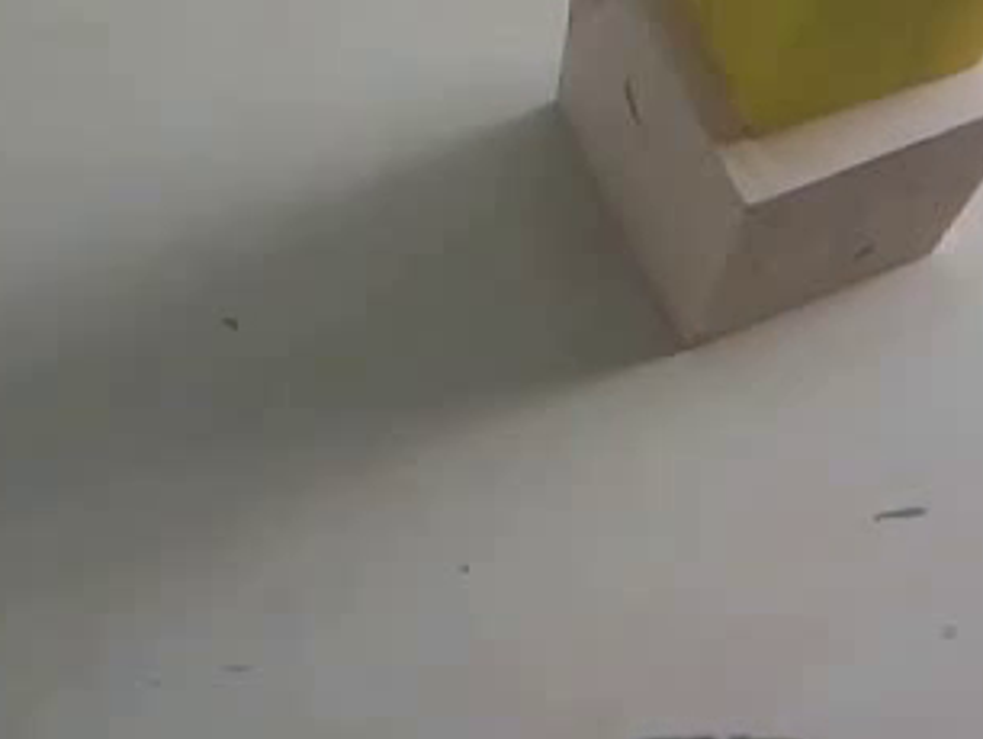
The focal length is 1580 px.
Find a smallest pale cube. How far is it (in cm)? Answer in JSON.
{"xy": [743, 223], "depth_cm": 34.5}
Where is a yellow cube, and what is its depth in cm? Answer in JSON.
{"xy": [814, 27], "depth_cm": 30.8}
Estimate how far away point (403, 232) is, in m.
0.407
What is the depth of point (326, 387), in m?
0.388
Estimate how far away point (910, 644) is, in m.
0.391
